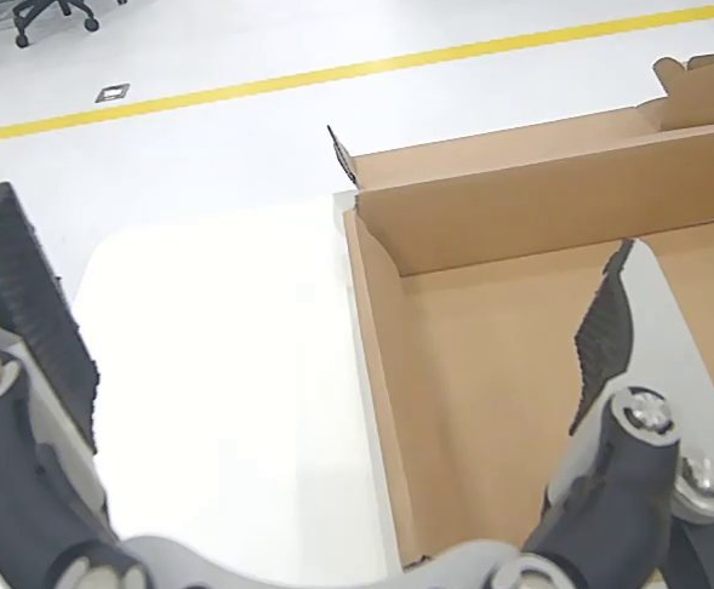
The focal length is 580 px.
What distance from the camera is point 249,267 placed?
0.447m

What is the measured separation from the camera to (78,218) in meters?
1.735

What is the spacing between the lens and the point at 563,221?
0.399 metres

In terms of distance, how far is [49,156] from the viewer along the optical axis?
198.5 cm

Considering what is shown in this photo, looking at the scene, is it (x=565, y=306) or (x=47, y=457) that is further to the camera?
(x=565, y=306)

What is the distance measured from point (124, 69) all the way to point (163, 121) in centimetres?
58.1

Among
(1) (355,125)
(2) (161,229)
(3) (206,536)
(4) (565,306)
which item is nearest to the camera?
(3) (206,536)

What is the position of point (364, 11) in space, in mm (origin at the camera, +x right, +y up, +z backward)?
(39, 1234, -2406)

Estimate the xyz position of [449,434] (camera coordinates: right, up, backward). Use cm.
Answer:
(5.0, -7.5, -33.0)

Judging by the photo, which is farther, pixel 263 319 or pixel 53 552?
pixel 263 319

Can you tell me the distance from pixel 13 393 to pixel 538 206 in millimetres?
364

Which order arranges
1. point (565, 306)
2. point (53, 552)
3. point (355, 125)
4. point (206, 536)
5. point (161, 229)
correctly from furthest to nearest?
point (355, 125)
point (161, 229)
point (565, 306)
point (206, 536)
point (53, 552)

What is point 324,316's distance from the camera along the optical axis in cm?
41.2

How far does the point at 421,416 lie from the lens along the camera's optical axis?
30.5cm

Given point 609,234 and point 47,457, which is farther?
point 609,234

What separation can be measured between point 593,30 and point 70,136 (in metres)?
1.987

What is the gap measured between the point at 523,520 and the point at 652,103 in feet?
1.539

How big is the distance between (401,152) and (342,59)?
1.705 metres

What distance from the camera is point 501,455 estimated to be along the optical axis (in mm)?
320

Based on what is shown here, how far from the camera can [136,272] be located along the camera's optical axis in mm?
453

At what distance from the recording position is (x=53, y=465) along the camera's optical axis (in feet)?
0.266

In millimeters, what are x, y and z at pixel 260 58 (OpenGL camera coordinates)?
(-395, 964, -2262)

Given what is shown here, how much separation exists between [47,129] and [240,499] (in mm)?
2242
